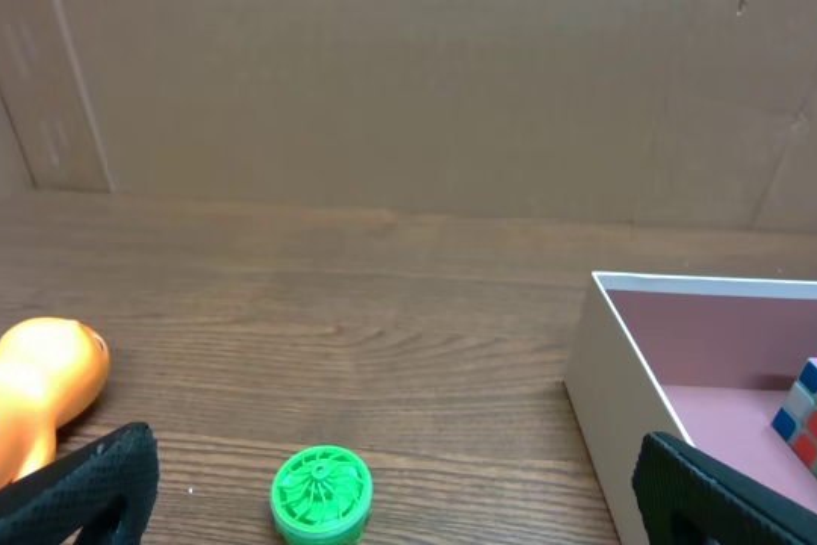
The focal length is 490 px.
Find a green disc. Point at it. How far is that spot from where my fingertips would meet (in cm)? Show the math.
Where the fingertips would meet: pixel (396, 447), depth: about 9.5 cm
Green disc: pixel (323, 491), depth: about 24.2 cm
Ahead = object depth - fingertip depth = 24.2 - 9.5 = 14.7 cm
Right of the fingertips: about -3.8 cm
Down from the fingertips: about 7.4 cm
Straight-line distance = sqrt(ahead^2 + right^2 + down^2) = sqrt(14.7^2 + (-3.8)^2 + 7.4^2) = 16.9 cm
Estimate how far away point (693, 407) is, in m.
0.332
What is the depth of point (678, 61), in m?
0.503
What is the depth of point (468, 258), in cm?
50.8
